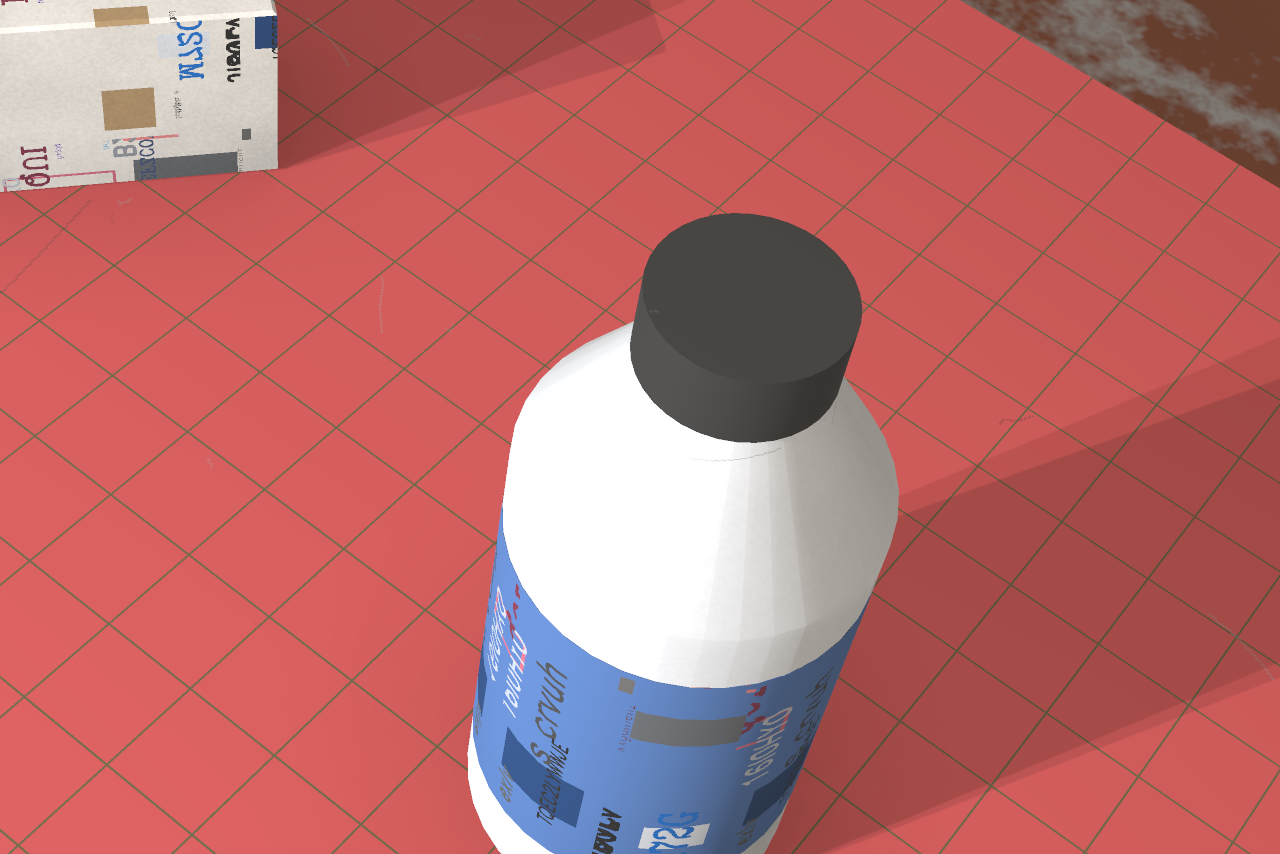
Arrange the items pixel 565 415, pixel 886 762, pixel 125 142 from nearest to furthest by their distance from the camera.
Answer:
pixel 565 415
pixel 886 762
pixel 125 142

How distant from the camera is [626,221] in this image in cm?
47.6

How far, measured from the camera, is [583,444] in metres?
0.30

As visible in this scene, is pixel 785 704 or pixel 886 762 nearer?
pixel 785 704

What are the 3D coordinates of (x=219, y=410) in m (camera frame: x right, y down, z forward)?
(-0.084, -0.003, 0.430)

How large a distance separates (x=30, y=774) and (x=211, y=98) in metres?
0.15

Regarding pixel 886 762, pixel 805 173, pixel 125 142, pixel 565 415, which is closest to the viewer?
pixel 565 415

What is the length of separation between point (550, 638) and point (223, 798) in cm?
9.1

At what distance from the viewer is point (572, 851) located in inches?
14.22

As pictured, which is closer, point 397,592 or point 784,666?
point 784,666

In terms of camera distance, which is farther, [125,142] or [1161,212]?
[1161,212]

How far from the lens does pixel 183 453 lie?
423 mm

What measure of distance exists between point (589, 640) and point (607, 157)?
19.7 centimetres

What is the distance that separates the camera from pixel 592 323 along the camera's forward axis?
1.498 ft

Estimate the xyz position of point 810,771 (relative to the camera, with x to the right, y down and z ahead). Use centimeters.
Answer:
(3.2, 6.4, 39.8)

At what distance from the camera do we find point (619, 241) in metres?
0.47

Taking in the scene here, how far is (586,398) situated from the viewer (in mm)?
306

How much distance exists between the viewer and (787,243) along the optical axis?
0.29 metres

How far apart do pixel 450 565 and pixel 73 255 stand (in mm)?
108

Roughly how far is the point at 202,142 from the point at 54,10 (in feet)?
0.15

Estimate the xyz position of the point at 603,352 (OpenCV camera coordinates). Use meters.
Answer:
(-0.005, -0.011, 0.311)

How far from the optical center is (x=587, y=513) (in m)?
0.30
